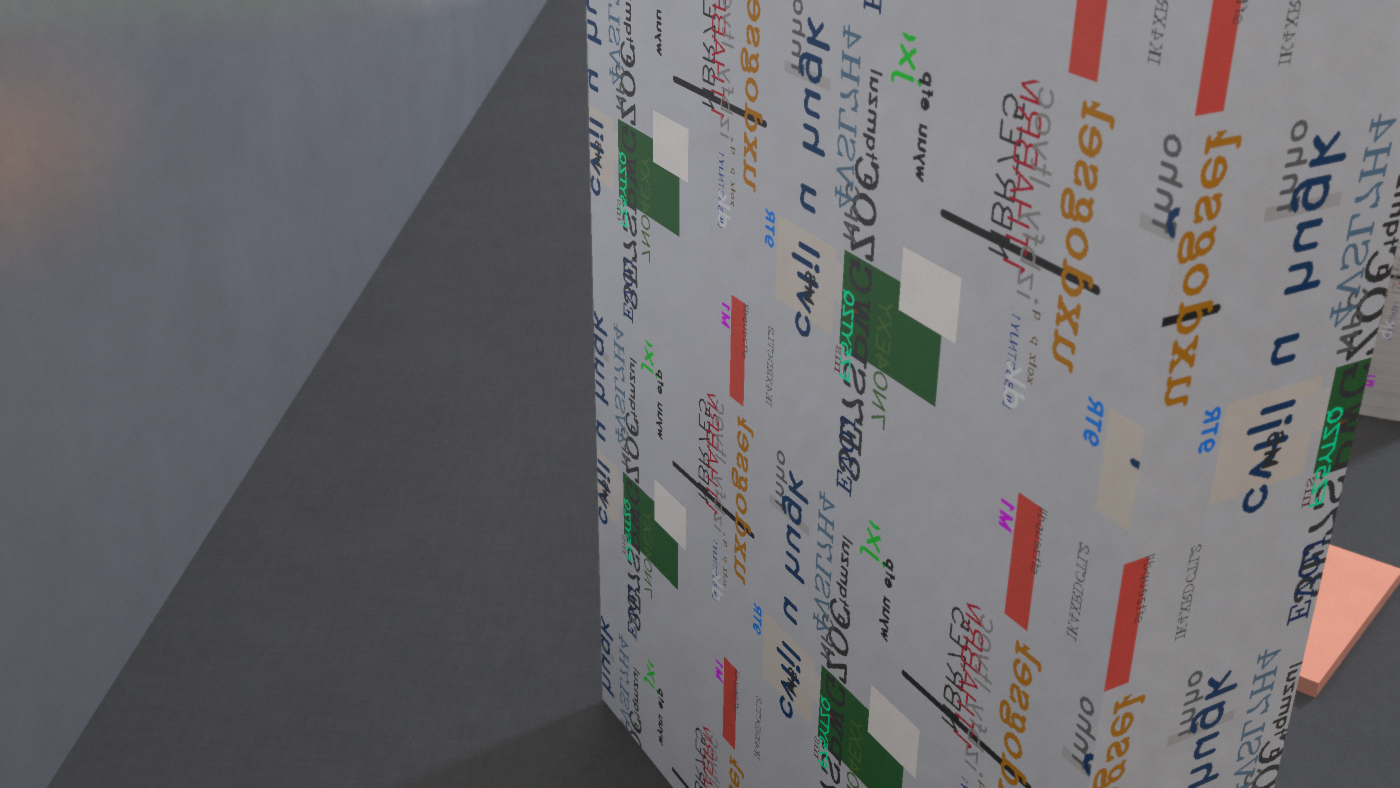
Question: Check which of the spot at pixel (804, 142) and the spot at pixel (556, 327) is farther from the camera.
Answer: spot at pixel (556, 327)

Question: Check which of the spot at pixel (995, 715) and the spot at pixel (320, 523) is farther from the camera.
Answer: spot at pixel (320, 523)

Question: Check which of the spot at pixel (1336, 579) and the spot at pixel (594, 273) is farther from the camera.
Answer: spot at pixel (1336, 579)

Question: Report the depth value at the spot at pixel (817, 697). (Unit: centimetres) Number only.
Answer: 36.3

Question: Tell me the distance between the spot at pixel (320, 523) and the spot at pixel (556, 327). (Unit: centimetres) Number only.
Answer: 19.9

